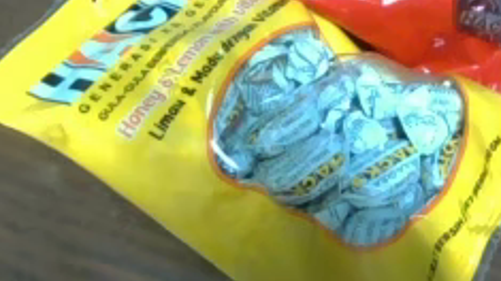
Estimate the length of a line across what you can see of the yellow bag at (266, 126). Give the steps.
True size ≈ 16.1 cm
Endpoints: (58, 5), (489, 256)
Size in pixels = √((489 − 58)² + (256 − 5)²) = 499 px
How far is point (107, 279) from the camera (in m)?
0.201
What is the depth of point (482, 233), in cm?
19.1
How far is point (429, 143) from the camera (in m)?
0.195
